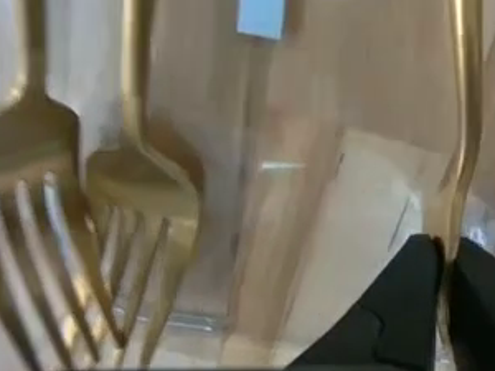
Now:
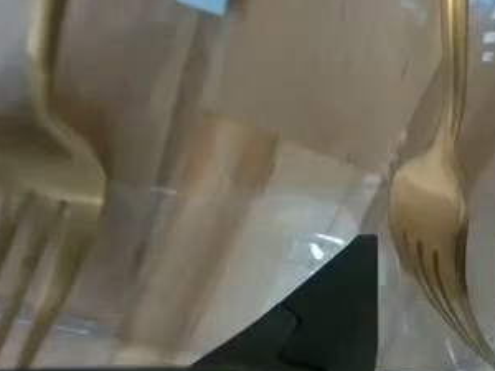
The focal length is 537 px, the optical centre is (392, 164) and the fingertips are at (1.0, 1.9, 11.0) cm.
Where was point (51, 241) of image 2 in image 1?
[159, 254]
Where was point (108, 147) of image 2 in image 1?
[194, 161]
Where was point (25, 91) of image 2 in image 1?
[125, 128]
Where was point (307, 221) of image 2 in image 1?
[382, 203]
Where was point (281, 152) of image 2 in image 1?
[348, 141]
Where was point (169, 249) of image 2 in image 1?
[258, 242]
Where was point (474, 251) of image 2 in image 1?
out of view
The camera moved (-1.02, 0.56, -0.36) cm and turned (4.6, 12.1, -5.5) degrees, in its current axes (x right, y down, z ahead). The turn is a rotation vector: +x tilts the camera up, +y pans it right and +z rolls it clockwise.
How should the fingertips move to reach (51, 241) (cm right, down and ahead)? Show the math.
In image 1: (159, 254)
Lens distortion: small
Without the rotation = (159, 254) rotated by (-4.6, -12.1, 5.5) degrees = (-9, 282)
Shift in x = -9 − 51 = -60 px
Pixels from centre = -9 − 392 = -401 px
Depth = (focal length × move right − pixels from centre × move ahead) ÷ shift = (537 × (-1.02) − (-401) × (-0.36)) ÷ (-60) = (-547.74 − 144.36) ÷ (-60) = -692.1 ÷ (-60) = 11.5 cm
Right of the camera = (x − centre x) × depth ÷ focal length = (51 − 392) × 11.5 ÷ 537 = -7.3 cm
Down from the camera = (y − centre y) × depth ÷ focal length = (241 − 164) × 11.5 ÷ 537 = 1.6 cm
Offset = (right, down, depth) − fingertips = (-7.3, 1.6, 11.5) − (1.0, 1.9, 11.0) = (-8.3, -0.3, 0.5) cm
Between the fingers? no
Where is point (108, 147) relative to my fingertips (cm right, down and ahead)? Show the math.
In image 1: (194, 161)
Lens distortion: small
Without the rotation = (194, 161) rotated by (-4.6, -12.1, 5.5) degrees = (51, 179)
Shift in x = 51 − 108 = -57 px
Pixels from centre = 51 − 392 = -341 px
Depth = (focal length × move right − pixels from centre × move ahead) ÷ shift = (537 × (-1.02) − (-341) × (-0.36)) ÷ (-57) = (-547.74 − 122.76) ÷ (-57) = -670.5 ÷ (-57) = 11.8 cm
Right of the camera = (x − centre x) × depth ÷ focal length = (108 − 392) × 11.8 ÷ 537 = -6.2 cm
Down from the camera = (y − centre y) × depth ÷ focal length = (147 − 164) × 11.8 ÷ 537 = -0.4 cm
Offset = (right, down, depth) − fingertips = (-6.2, -0.4, 11.8) − (1.0, 1.9, 11.0) = (-7.2, -2.3, 0.8) cm
Between the fingers? no
